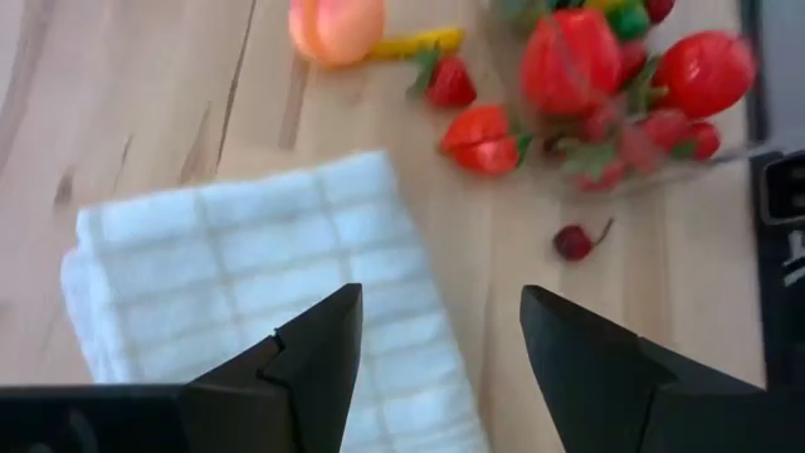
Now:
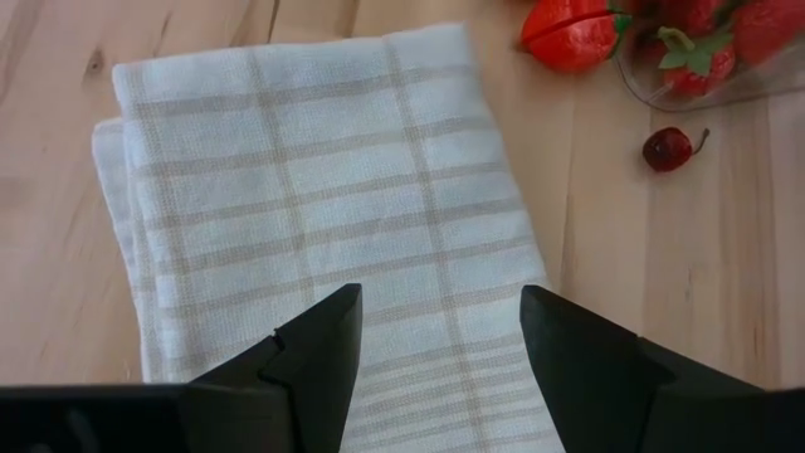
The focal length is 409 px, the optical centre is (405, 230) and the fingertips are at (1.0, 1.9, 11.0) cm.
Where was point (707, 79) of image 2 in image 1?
[602, 182]
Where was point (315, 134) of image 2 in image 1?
[255, 259]
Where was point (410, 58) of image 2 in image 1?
[337, 188]
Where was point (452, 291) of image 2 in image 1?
[380, 388]
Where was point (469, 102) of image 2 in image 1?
[392, 220]
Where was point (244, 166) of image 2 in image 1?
[194, 293]
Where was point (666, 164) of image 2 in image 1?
[571, 256]
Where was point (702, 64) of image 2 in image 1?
[595, 172]
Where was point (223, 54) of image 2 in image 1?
[173, 196]
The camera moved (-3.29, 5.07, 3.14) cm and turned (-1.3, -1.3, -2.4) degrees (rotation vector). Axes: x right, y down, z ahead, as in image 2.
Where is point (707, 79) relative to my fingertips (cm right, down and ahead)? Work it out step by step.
Same point in image 1: (602, 182)
Lens distortion: small
Corrected for the turn = (602, 182) rotated by (1.3, 1.3, 2.4) degrees = (616, 181)
Disparity in y = 181 − 79 = 102 px
Pixels from centre = 181 − 230 = -49 px
Depth = (focal length × move down − pixels from centre × move ahead) ÷ disparity = (409 × 5.07 − (-49) × 3.14) ÷ 102 = (2073.63 − (-153.86)) ÷ 102 = 2227.49 ÷ 102 = 21.8 cm
Right of the camera ≈ 16.3 cm
Down from the camera ≈ -8.2 cm
Offset = (right, down, depth) − fingertips = (16.3, -8.2, 21.8) − (1.0, 1.9, 11.0) = (15.3, -10.1, 10.8) cm
Is that point where the fingertips would close? no
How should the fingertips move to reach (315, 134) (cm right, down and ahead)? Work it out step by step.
Same point in image 1: (255, 259)
Lens distortion: small
Corrected for the turn = (255, 259) rotated by (1.3, 1.3, 2.4) degrees = (265, 243)
Disparity in y = 243 − 134 = 109 px
Pixels from centre = 243 − 230 = 13 px
Depth = (focal length × move down − pixels from centre × move ahead) ÷ disparity = (409 × 5.07 − 13 × 3.14) ÷ 109 = (2073.63 − 40.82) ÷ 109 = 2032.81 ÷ 109 = 18.6 cm
Right of the camera = (x − centre x) × depth ÷ focal length = (315 − 405) × 18.6 ÷ 409 = -4.1 cm
Down from the camera = (y − centre y) × depth ÷ focal length = (134 − 230) × 18.6 ÷ 409 = -4.4 cm
Offset = (right, down, depth) − fingertips = (-4.1, -4.4, 18.6) − (1.0, 1.9, 11.0) = (-5.1, -6.3, 7.6) cm
Is that point where the fingertips would close? no
